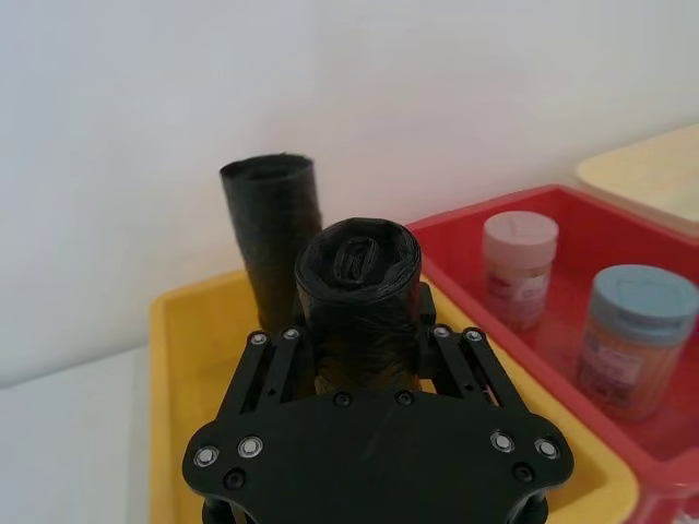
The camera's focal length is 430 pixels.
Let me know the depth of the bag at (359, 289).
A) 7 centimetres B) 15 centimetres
B) 15 centimetres
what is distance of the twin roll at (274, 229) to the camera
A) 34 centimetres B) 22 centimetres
B) 22 centimetres
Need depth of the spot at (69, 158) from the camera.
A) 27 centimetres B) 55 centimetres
A) 27 centimetres
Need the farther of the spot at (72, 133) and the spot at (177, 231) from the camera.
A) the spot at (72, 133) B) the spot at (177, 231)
B) the spot at (177, 231)
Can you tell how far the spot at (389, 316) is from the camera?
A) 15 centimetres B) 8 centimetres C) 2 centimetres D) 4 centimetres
A) 15 centimetres
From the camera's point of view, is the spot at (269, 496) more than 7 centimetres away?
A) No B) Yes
B) Yes
